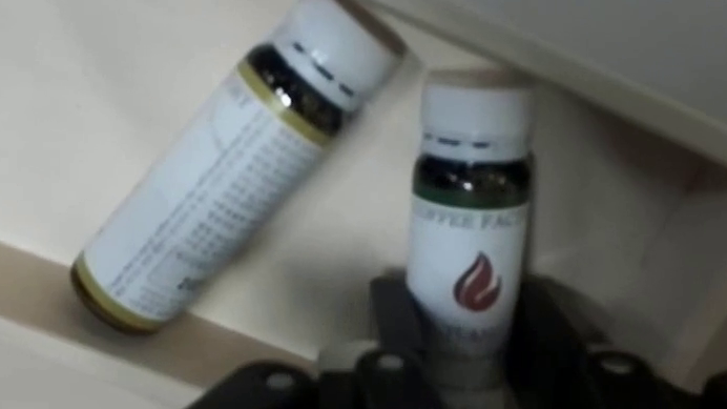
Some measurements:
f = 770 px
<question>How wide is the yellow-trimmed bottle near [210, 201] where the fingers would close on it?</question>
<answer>2.5 cm.</answer>
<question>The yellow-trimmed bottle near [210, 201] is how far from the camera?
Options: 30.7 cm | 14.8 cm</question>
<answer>14.8 cm</answer>
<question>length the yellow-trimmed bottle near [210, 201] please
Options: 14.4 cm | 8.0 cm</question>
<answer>8.0 cm</answer>
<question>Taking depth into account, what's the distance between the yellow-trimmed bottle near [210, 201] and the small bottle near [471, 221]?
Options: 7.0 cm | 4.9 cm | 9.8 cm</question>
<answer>4.9 cm</answer>
